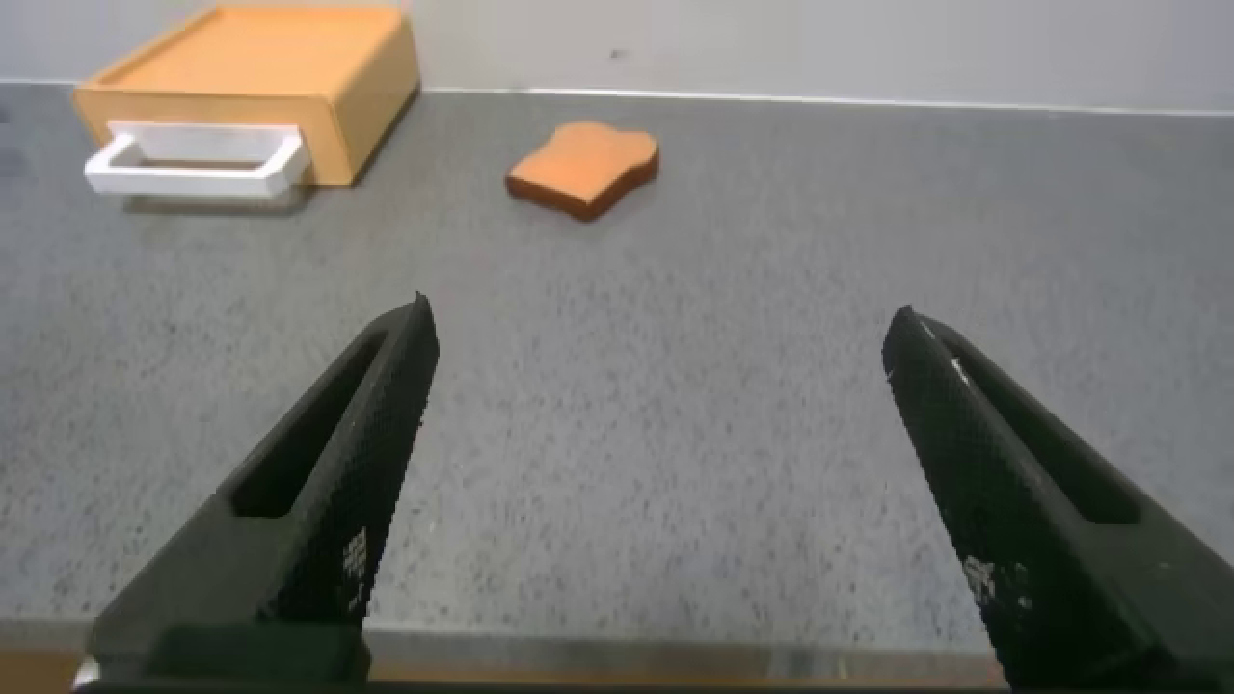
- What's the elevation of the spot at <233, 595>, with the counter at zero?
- 7.8 in
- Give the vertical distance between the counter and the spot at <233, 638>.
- 7.9 in
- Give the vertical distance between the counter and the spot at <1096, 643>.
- 7.6 in
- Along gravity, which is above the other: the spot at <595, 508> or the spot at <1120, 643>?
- The spot at <1120, 643>
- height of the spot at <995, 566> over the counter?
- 7.1 in
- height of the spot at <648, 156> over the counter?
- 0.8 in
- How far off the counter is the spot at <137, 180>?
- 1.4 in
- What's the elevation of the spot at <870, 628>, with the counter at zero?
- 0.0 in
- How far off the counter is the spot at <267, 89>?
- 3.0 in
